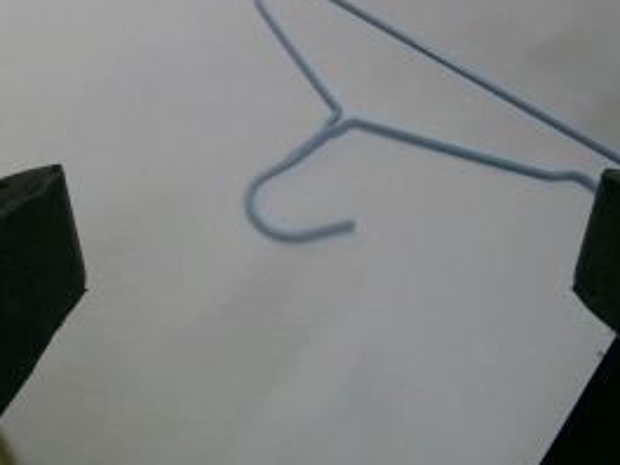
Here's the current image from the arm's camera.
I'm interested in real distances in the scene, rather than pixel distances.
What's the spatial distance between point (132, 8) and point (376, 268)?

10.3 in

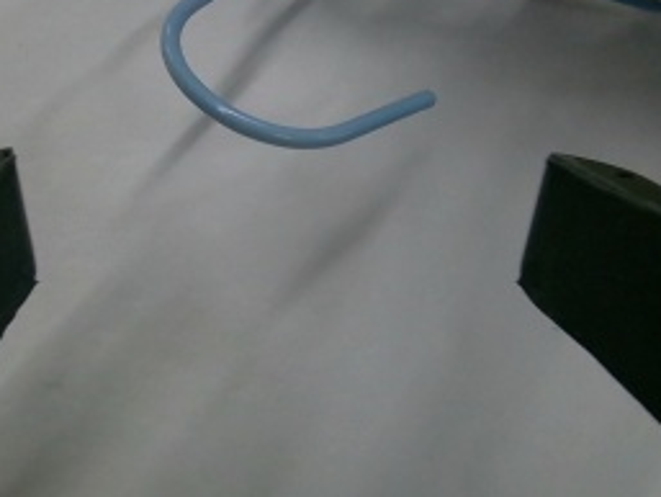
What's the spatial distance between the hook at (268, 135) and point (644, 482)?

5.1 in

